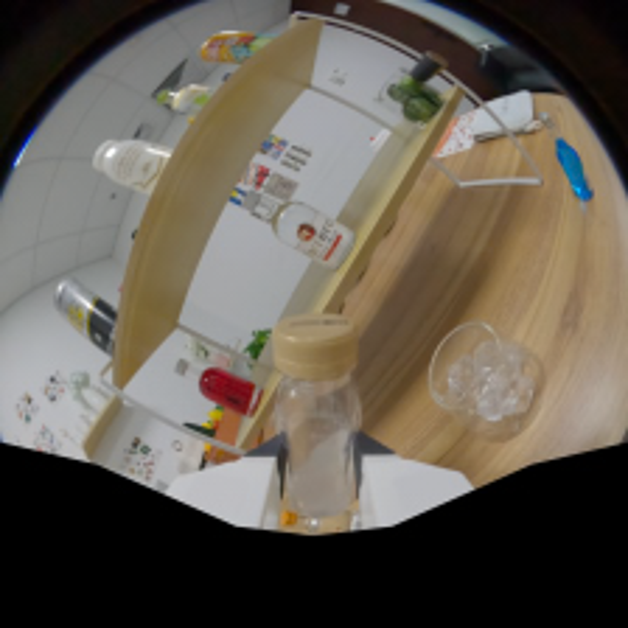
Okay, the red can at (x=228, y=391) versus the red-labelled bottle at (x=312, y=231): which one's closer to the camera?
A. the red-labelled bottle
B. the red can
A.
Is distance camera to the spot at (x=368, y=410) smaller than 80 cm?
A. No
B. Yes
B.
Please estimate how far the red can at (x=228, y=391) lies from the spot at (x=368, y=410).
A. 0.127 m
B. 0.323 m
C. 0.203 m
C.
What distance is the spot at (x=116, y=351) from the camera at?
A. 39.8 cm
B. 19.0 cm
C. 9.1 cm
B.
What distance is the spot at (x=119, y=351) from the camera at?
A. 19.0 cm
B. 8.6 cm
A.
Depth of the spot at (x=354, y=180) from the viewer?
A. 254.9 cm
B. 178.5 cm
B.
